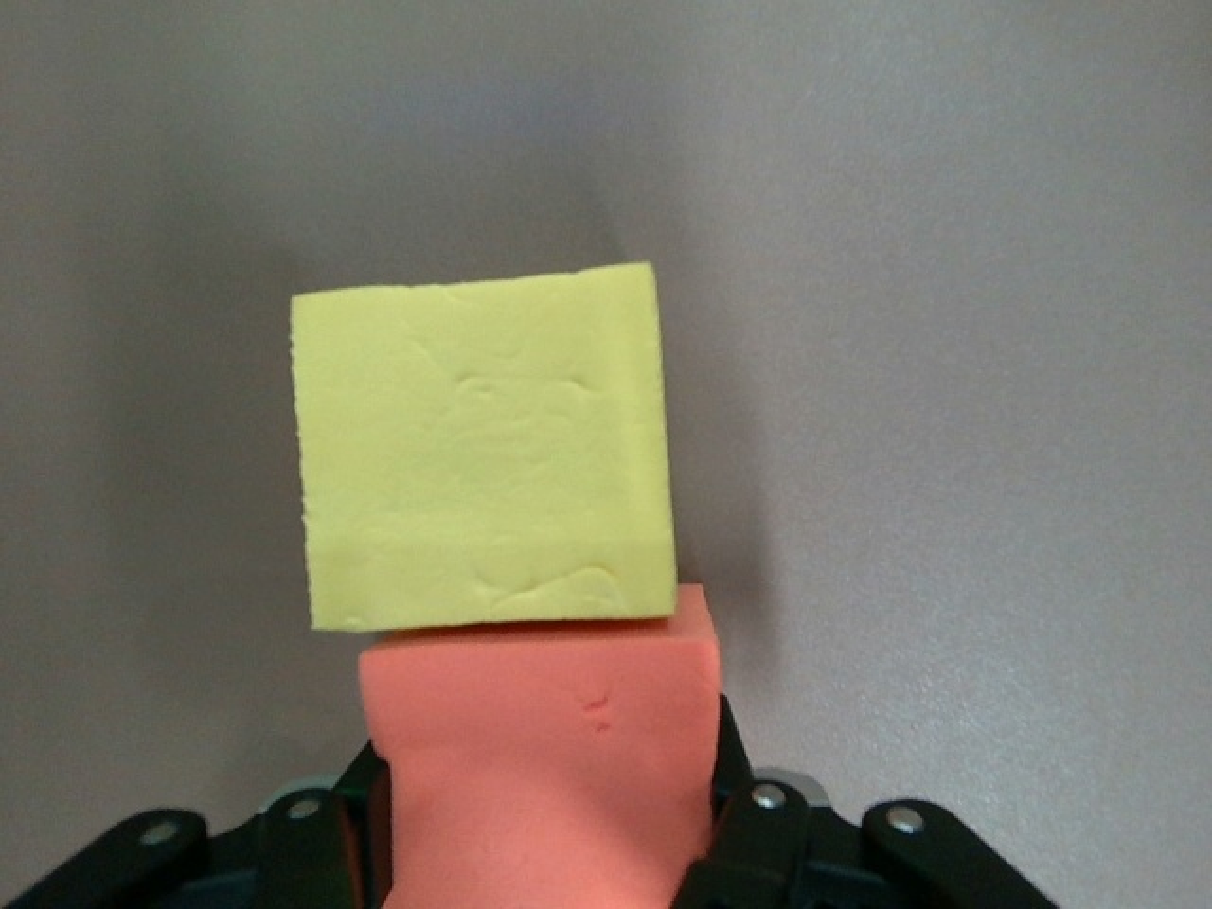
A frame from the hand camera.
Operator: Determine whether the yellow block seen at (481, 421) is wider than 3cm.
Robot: Yes.
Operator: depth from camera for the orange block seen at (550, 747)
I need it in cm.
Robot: 12.3cm.
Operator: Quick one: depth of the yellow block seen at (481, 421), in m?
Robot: 0.124m.
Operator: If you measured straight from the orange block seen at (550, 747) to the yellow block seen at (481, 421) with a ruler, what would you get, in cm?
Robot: 5.6cm.
